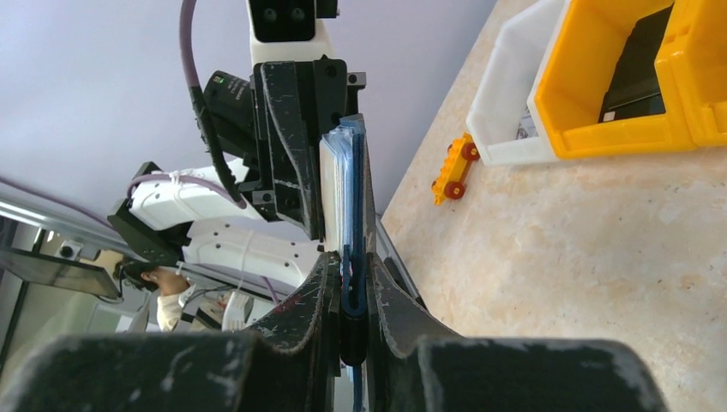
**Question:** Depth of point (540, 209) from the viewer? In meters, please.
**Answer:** ~0.404 meters.

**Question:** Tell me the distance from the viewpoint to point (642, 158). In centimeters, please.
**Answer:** ~31.8 centimeters.

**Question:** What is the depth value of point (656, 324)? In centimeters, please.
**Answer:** ~26.0 centimeters.

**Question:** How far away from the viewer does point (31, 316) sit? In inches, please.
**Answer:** ~134.1 inches.

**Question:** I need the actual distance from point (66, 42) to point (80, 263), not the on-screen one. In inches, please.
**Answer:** ~16.9 inches.

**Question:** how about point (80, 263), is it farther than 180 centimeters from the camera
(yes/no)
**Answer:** No.

